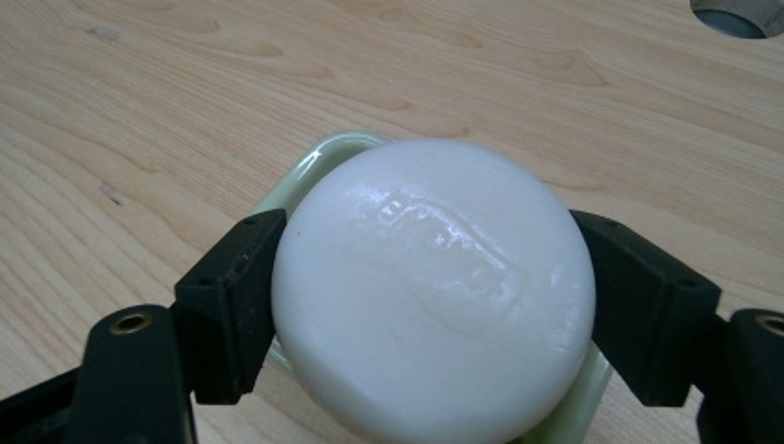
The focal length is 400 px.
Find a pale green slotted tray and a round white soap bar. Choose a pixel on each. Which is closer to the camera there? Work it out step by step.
Pale green slotted tray: pixel (598, 370), depth ≈ 10.9 cm
Round white soap bar: pixel (433, 272), depth ≈ 7.5 cm
Comparison: 7.5 < 10.9
Closer to the camera: round white soap bar
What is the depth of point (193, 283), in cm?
6.7
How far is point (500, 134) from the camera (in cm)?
19.1
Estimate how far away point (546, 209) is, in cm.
8.2
